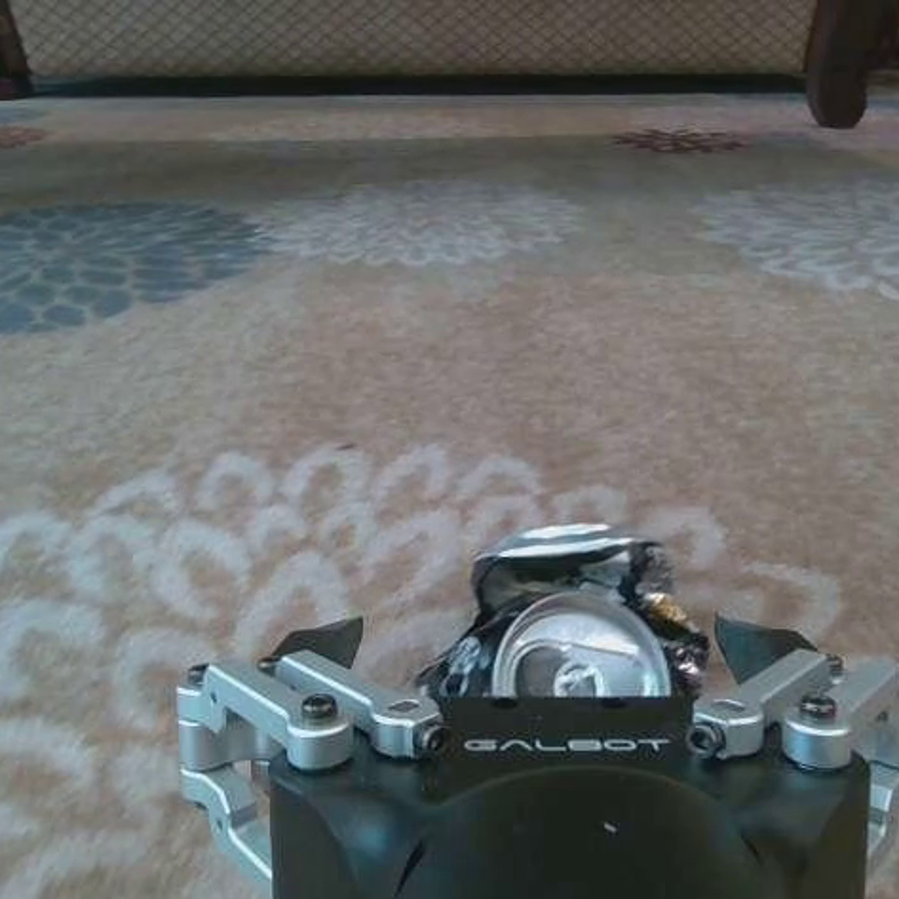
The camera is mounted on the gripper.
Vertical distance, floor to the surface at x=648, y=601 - 3.4 cm
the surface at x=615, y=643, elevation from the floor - 3.6 cm
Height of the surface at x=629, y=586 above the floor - 3.9 cm
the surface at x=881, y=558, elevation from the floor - 0.0 cm
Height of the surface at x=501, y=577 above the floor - 4.0 cm
